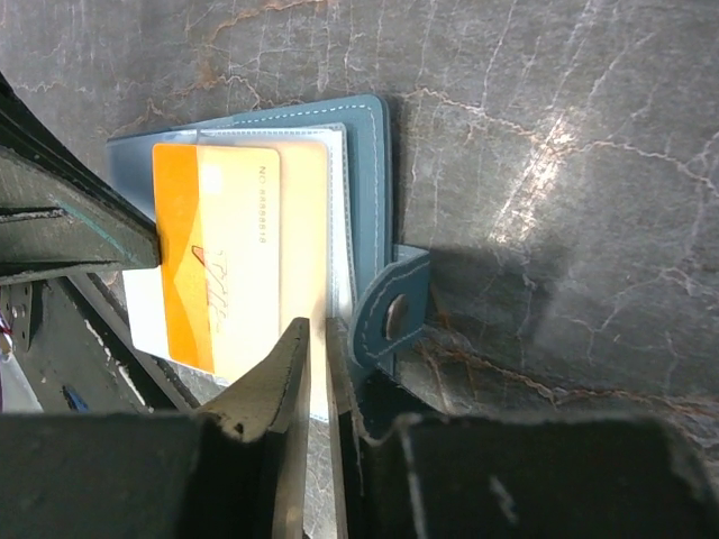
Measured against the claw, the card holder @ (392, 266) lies right.
